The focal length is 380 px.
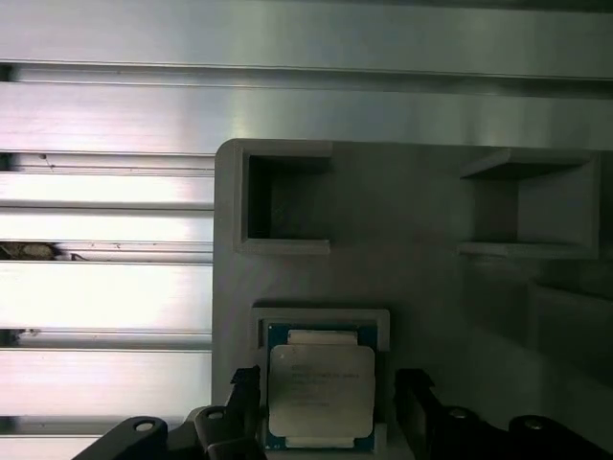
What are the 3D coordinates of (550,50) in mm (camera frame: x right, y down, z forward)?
(113, -85, 173)

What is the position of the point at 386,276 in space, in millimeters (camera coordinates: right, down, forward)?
(35, 18, 168)

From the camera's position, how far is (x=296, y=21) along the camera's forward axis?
171 mm

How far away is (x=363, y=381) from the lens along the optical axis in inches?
6.05

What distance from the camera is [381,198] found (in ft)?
0.548

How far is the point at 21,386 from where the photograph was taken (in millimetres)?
173

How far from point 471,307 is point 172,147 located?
0.153 meters

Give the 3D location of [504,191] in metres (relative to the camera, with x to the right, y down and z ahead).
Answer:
(0.088, -0.019, 0.167)

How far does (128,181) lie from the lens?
0.171 metres

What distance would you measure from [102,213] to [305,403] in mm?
123

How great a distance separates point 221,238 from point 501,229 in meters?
0.124

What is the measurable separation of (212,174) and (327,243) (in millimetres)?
73

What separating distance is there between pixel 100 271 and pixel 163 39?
10.9cm

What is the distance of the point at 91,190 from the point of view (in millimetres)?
171

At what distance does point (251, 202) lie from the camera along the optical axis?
0.443 feet

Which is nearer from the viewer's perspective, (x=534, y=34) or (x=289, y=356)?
(x=289, y=356)

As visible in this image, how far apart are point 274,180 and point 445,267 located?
0.280ft

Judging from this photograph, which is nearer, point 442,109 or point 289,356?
point 289,356

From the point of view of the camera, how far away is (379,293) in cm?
16.8

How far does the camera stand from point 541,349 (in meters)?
0.164
